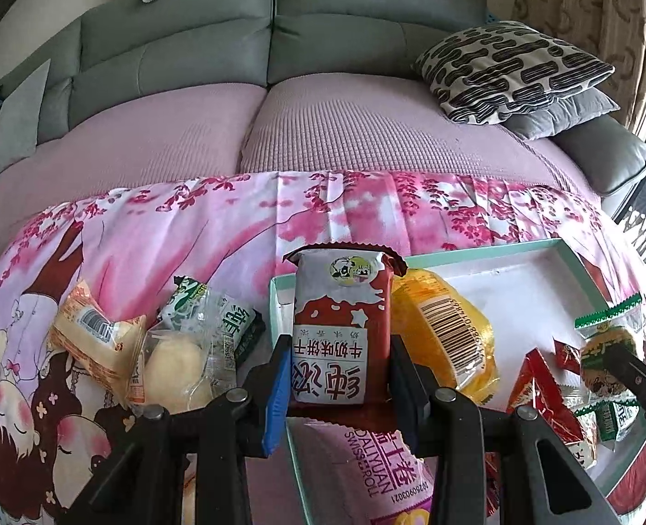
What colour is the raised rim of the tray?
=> Light green
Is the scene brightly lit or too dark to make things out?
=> Brightly lit
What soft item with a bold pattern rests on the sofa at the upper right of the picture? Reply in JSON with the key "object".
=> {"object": "cushion"}
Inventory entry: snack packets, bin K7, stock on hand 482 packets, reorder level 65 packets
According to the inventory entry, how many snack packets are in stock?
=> 482 packets
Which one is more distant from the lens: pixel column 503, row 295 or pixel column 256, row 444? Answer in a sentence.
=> For pixel column 503, row 295 versus pixel column 256, row 444, the deeper object is pixel column 503, row 295.
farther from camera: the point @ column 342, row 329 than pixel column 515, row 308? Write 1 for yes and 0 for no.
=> 0
